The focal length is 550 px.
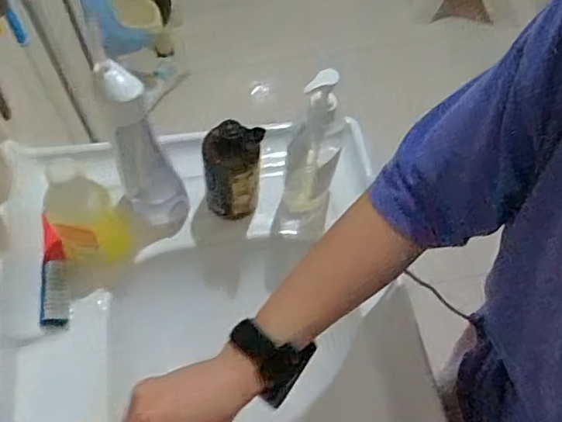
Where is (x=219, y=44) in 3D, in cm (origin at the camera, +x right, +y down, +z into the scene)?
(-21.4, -58.0, 193.3)

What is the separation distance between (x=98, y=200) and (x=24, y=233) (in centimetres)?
12.7

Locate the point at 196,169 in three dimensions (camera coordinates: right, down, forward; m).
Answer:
(-0.109, -0.053, 0.714)

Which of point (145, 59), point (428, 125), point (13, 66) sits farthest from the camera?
point (145, 59)

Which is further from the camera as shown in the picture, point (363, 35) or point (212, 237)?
point (363, 35)

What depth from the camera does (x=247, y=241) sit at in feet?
2.278

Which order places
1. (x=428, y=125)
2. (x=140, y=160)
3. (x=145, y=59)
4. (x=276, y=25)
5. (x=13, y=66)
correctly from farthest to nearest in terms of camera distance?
(x=276, y=25) > (x=145, y=59) > (x=13, y=66) > (x=140, y=160) > (x=428, y=125)

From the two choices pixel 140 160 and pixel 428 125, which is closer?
pixel 428 125

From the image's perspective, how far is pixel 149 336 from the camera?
2.149 feet

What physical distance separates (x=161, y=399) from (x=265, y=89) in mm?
1692

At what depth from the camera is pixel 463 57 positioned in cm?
207.7

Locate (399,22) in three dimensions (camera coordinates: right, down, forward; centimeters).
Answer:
(44.8, -71.3, 209.4)

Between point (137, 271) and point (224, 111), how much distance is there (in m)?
1.382

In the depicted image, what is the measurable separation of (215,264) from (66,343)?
7.49 inches

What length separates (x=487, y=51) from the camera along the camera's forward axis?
6.658 feet

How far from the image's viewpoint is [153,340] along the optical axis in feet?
2.156

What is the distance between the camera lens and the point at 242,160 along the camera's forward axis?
1.963 ft

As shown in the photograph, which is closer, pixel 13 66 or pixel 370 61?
pixel 13 66

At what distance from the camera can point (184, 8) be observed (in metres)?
1.859

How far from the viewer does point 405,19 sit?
209.0cm

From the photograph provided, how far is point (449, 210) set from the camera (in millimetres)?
436

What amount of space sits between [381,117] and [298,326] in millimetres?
1736

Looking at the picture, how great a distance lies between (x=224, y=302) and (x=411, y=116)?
1594 millimetres
